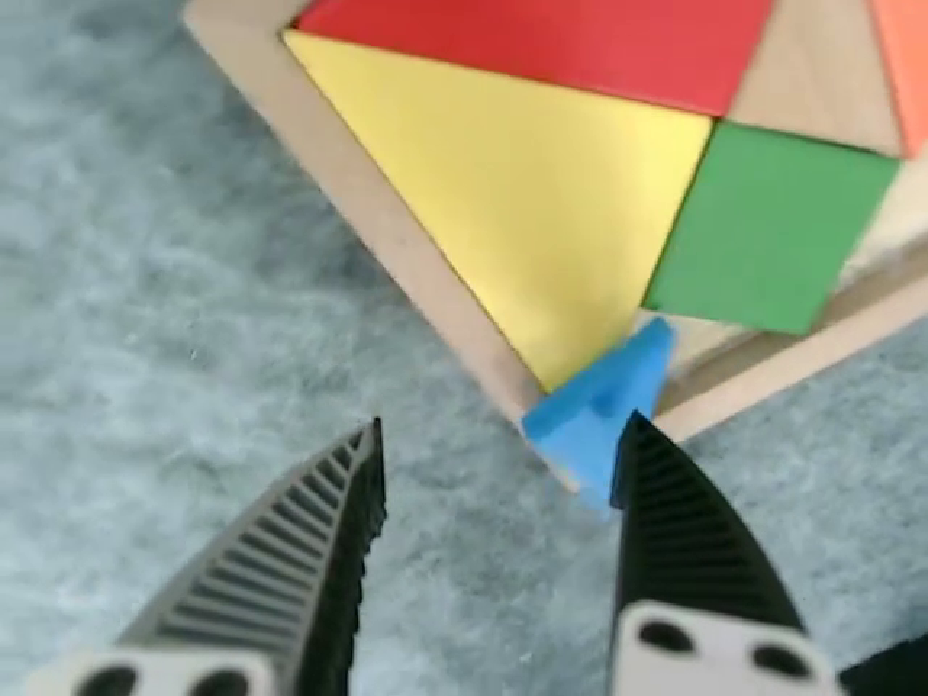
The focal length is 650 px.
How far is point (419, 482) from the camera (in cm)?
15.9
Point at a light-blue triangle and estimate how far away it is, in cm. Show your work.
Location: (574, 427)
Edges: (558, 467), (670, 355)
Size in the image = √((670 - 558)² + (467 - 355)²) = 158 px
Actual size ≈ 3.3 cm
Distance from the camera = focal length · actual size / size in the image = 650 · 3.3 / 158 = 13.6 cm
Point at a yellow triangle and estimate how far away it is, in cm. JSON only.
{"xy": [545, 189], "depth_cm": 11.4}
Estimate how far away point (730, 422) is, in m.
0.158
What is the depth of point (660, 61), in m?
0.103
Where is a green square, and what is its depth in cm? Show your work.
Location: (777, 209)
Edges: (733, 322), (809, 140)
Size in the image = √((809 - 733)² + (322 - 140)²) = 197 px
Actual size ≈ 3.6 cm
Distance from the camera = focal length · actual size / size in the image = 650 · 3.6 / 197 = 11.9 cm
